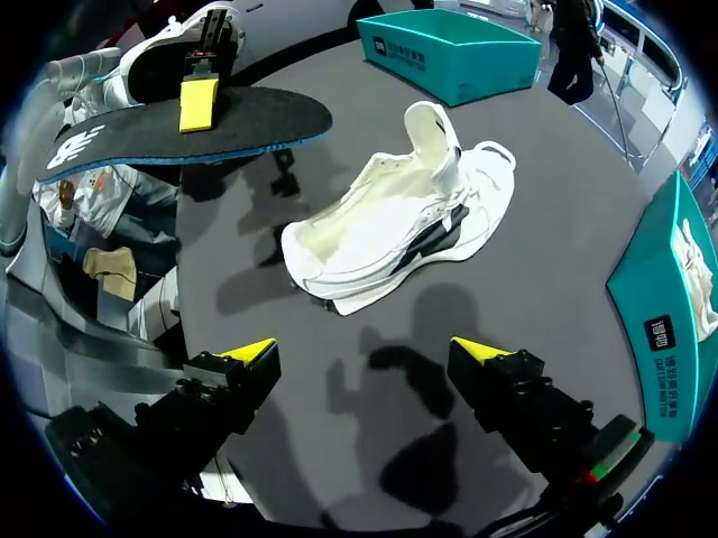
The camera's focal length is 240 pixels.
the point at [294, 426] distance from lens - 22.8 centimetres
the point at [539, 211] distance from lens - 26.4 centimetres
the point at [238, 353] distance from lens - 8.4 centimetres
the point at [290, 293] distance from lens - 29.4 centimetres
the point at [177, 243] distance from lens - 38.3 centimetres
the point at [458, 370] distance from lens - 9.9 centimetres
distance camera to the point at [377, 112] - 39.7 centimetres
line length the point at [238, 353] to the point at [177, 243] - 45.4 centimetres
